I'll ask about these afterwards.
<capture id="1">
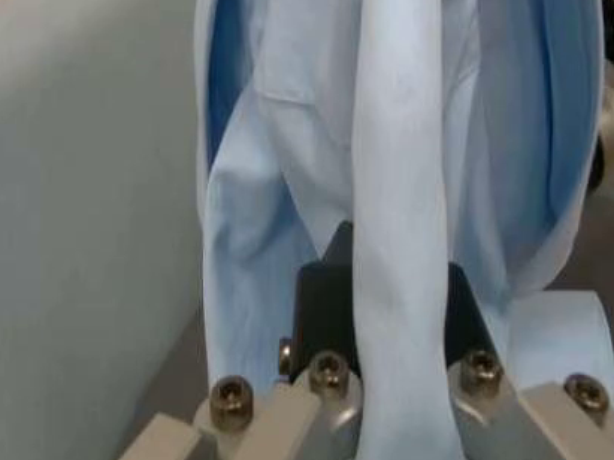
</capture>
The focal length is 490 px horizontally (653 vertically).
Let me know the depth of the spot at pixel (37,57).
~53.6 centimeters
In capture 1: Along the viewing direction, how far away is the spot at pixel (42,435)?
~57.4 centimeters
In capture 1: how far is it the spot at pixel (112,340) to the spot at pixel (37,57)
~27.6 centimeters
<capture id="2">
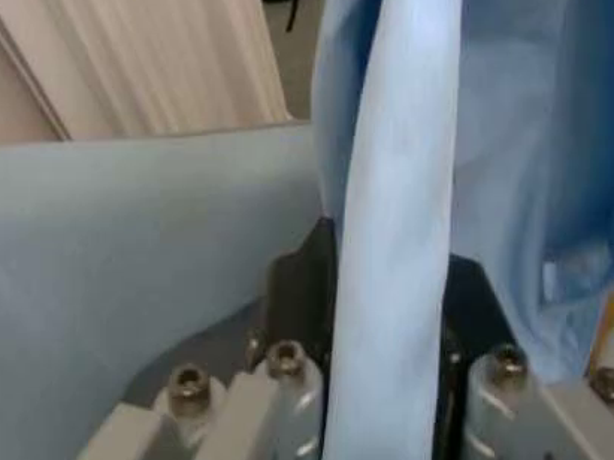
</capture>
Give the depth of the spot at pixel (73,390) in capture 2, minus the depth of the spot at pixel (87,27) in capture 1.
11.3 centimeters
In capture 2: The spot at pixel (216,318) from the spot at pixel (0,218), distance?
~29.6 centimeters
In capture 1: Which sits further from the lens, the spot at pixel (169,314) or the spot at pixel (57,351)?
The spot at pixel (169,314)
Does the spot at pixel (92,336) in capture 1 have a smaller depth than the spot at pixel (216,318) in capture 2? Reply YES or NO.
YES
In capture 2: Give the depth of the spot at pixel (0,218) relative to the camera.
~59.7 centimeters
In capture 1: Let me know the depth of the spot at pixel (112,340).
~64.8 centimeters
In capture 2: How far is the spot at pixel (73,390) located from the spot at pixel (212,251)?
~25.2 centimeters
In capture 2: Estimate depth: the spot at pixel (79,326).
~68.3 centimeters
